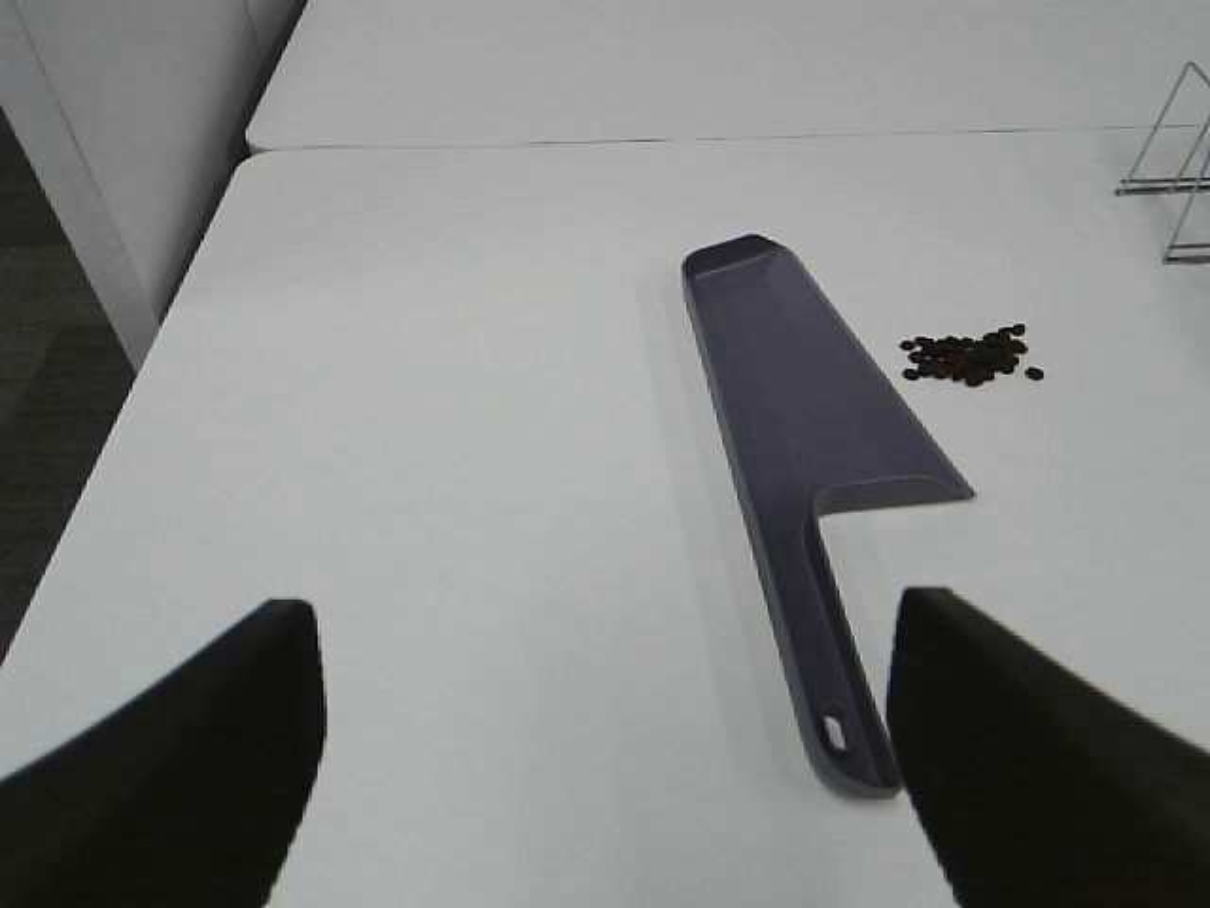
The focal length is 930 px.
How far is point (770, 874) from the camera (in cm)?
33.4
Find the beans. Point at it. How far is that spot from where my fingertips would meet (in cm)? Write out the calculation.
Where the fingertips would meet: pixel (601, 658), depth ≈ 12.1 cm
Beans: pixel (968, 354), depth ≈ 50.5 cm
Ahead = object depth - fingertip depth = 50.5 - 12.1 = 38.4 cm
Right of the fingertips ≈ 19.8 cm
Down from the fingertips ≈ -6.3 cm
Total distance = √(ahead² + right² + down²) = √(38.4² + 19.8² + (-6.3)²) = 43.7 cm
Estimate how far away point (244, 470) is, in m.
0.46
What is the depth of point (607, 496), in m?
0.45
